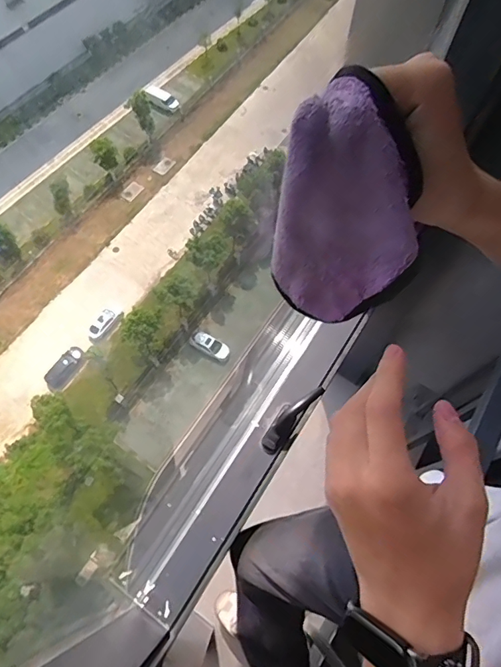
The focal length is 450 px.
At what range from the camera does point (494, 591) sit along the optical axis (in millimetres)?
351

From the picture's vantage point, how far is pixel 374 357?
4.991 ft

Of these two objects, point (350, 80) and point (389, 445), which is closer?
point (350, 80)

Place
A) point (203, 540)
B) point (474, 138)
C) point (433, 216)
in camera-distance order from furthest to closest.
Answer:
point (203, 540) > point (474, 138) > point (433, 216)

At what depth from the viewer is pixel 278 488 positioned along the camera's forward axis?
1396 millimetres

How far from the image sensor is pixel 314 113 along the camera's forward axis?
21.0 cm

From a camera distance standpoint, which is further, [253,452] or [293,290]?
[253,452]

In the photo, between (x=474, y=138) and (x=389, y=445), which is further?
(x=474, y=138)

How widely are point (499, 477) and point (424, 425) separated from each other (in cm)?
21.7

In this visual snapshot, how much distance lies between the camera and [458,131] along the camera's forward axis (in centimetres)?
25.0

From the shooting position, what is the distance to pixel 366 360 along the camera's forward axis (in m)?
1.554

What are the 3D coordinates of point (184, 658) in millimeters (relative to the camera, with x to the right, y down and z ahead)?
(-169, 835, 1174)

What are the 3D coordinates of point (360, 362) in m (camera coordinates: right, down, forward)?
(0.378, 0.097, 1.570)

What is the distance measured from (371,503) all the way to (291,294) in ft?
0.450

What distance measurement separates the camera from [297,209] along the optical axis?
24.6cm

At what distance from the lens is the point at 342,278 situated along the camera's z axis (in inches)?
10.91

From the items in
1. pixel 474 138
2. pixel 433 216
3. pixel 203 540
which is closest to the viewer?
pixel 433 216

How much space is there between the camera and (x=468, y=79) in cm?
51.8

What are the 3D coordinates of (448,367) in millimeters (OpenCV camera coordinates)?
(568, 97, 1330)

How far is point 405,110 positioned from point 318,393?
61.9cm

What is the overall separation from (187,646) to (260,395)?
0.803 m

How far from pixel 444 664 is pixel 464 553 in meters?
0.054

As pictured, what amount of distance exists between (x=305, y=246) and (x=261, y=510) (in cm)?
124.1
